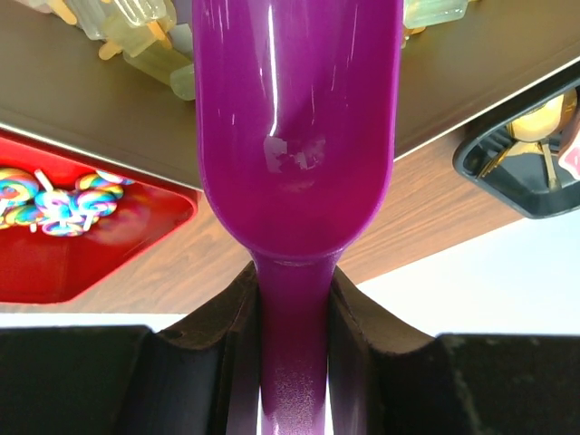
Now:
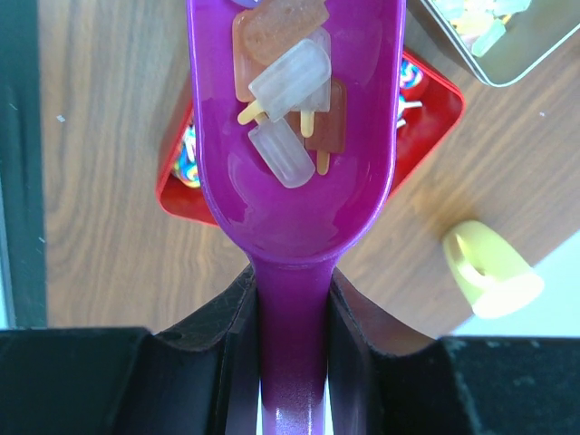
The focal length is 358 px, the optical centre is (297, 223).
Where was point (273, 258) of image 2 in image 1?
moved
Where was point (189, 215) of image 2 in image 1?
out of view
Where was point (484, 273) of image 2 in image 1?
hidden
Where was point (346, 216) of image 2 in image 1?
moved
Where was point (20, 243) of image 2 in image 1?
out of view
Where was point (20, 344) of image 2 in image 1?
on the gripper
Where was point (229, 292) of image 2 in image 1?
on the gripper
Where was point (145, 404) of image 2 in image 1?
on the gripper
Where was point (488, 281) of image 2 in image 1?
hidden
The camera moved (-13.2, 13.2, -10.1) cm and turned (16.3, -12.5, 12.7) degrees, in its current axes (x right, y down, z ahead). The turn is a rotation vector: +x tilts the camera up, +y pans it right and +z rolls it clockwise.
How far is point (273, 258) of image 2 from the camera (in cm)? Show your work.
Same point in image 1: it moved, so can't triangulate
Depth: about 10.3 cm
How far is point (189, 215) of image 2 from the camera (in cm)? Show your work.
Same point in image 1: out of view, so can't triangulate
Depth: about 28.6 cm
